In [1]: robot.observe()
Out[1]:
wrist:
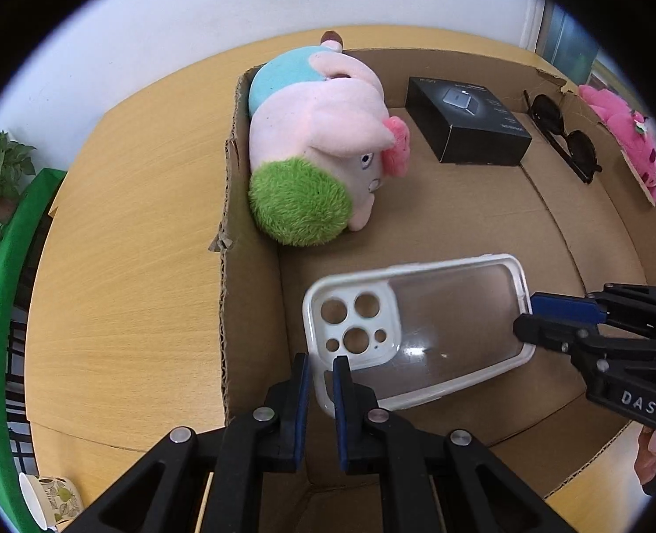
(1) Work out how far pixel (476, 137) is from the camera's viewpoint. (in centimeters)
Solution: 18.8 cm
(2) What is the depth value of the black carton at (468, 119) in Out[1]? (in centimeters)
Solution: 18.6 cm
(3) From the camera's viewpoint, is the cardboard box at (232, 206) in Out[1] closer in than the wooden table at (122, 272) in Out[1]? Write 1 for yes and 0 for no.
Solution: 1
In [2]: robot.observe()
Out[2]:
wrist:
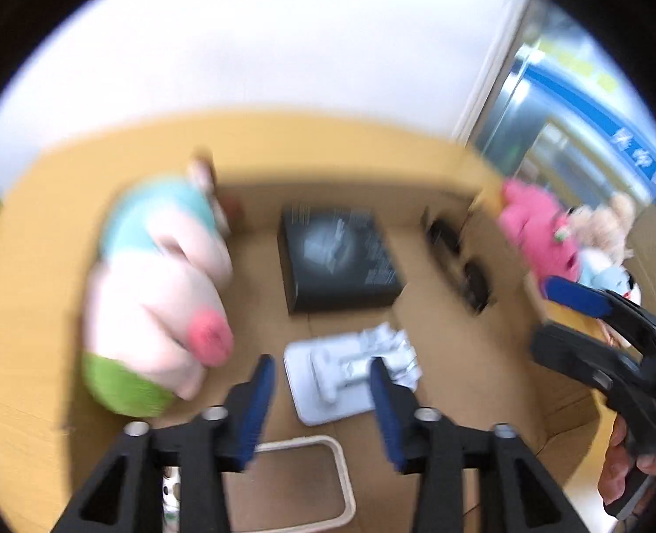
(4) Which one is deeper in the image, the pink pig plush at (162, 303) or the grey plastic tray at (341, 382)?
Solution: the grey plastic tray
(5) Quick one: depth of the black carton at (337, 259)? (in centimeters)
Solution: 23.2 cm
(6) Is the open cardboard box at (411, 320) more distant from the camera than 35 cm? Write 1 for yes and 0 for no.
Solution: 0
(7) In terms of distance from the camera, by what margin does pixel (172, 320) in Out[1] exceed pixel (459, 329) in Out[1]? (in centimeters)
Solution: 3.3 cm
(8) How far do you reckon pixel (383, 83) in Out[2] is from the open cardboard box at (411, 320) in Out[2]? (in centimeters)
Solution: 65.3 cm
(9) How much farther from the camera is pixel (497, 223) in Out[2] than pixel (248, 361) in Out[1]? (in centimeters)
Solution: 20.6 cm
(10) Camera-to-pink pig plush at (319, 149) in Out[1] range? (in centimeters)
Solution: 12.4 cm
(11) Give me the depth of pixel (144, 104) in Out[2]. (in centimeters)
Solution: 45.7 cm
